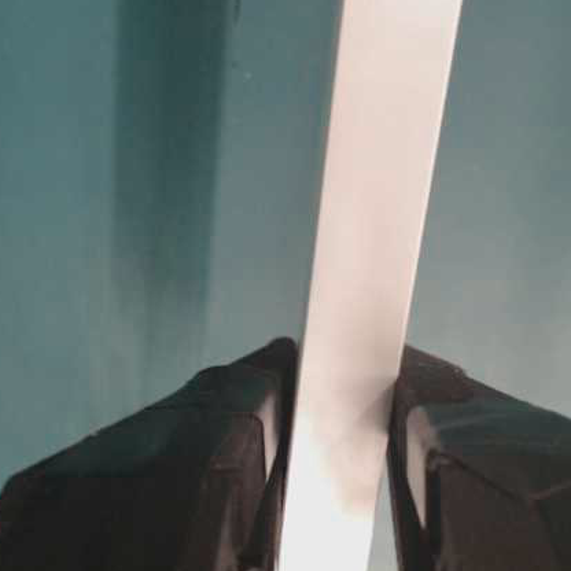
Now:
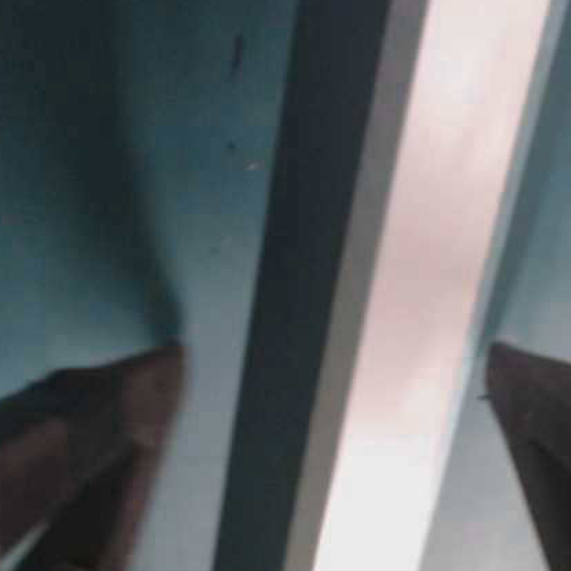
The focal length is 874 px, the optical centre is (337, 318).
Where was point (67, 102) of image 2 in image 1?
[159, 38]
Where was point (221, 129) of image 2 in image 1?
[245, 54]
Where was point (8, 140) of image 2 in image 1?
[125, 60]
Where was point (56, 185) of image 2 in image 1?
[152, 86]
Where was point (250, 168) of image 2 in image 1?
[261, 76]
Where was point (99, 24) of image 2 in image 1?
out of view
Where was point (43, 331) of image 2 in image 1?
[142, 173]
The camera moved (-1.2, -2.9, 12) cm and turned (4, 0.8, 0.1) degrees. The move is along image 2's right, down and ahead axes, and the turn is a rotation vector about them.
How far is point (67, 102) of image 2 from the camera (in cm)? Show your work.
Match in image 1: (159, 38)
Lens distortion: small
With the camera's turn undone = (159, 38) rotated by (-4, -0.8, -0.1) degrees = (149, 104)
Parallax in x = 149 - 67 = 82 px
Pixels from centre = 149 - 337 = -188 px
Depth = (focal length * move right - pixels from centre * move ahead) / parallax = (874 * (-1.2) - (-188) * 12) / 82 = (-1048.8 - (-2256)) / 82 = 1207.2 / 82 = 14.7 cm
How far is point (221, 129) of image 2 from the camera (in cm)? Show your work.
Match in image 1: (245, 54)
Lens distortion: small
With the camera's turn undone = (245, 54) rotated by (-4, -0.8, -0.1) degrees = (234, 119)
Parallax in x = 234 - 221 = 13 px
Pixels from centre = 234 - 337 = -103 px
Depth = (focal length * move right - pixels from centre * move ahead) / parallax = (874 * (-1.2) - (-103) * 12) / 13 = (-1048.8 - (-1236)) / 13 = 187.2 / 13 = 14.4 cm
